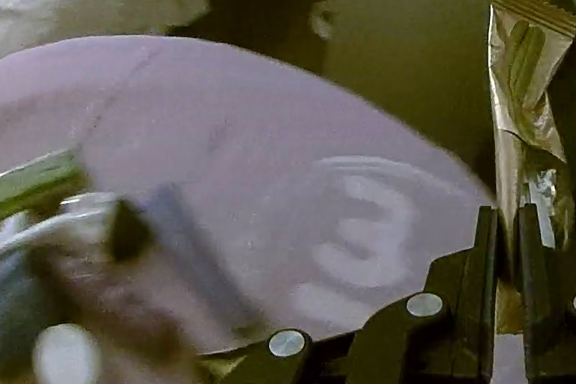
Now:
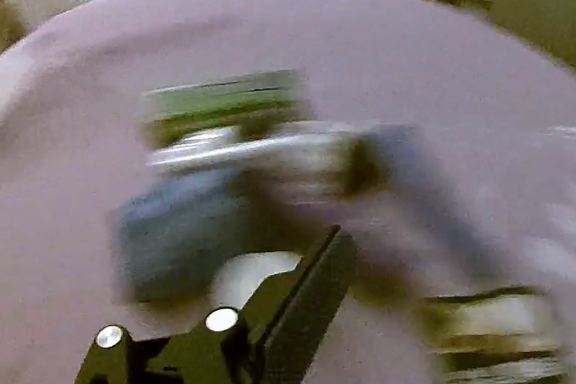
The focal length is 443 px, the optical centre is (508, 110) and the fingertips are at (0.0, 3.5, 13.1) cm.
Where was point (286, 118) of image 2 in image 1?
[71, 193]
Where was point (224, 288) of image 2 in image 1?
[38, 360]
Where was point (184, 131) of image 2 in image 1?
out of view
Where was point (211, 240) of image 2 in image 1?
[19, 318]
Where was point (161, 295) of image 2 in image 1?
[0, 369]
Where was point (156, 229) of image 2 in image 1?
out of view
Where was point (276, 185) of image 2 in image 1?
[61, 261]
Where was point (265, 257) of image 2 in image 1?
[60, 328]
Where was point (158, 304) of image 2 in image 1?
[3, 377]
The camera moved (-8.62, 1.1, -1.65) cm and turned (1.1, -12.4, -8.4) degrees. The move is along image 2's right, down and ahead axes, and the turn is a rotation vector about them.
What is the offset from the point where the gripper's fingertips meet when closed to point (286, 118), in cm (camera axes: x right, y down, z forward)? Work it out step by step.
In image 1: (71, 193)
Lens distortion: too large to triangulate
Depth ≈ 20.4 cm
Right of the camera ≈ -11.2 cm
Down from the camera ≈ 0.4 cm
From the fingertips = (right, down, depth) - fingertips = (-11.2, 0.4, 20.4) - (0.0, 3.5, 13.1) = (-11.2, -3.1, 7.3) cm
Would the fingertips close on that exact spot? no
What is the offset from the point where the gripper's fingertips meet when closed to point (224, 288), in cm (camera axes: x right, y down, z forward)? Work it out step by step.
In image 1: (38, 360)
Lens distortion: too large to triangulate
Depth ≈ 14.2 cm
Right of the camera ≈ -11.6 cm
Down from the camera ≈ 7.2 cm
From the fingertips = (right, down, depth) - fingertips = (-11.6, 7.2, 14.2) - (0.0, 3.5, 13.1) = (-11.6, 3.7, 1.1) cm
Would the fingertips close on that exact spot? no
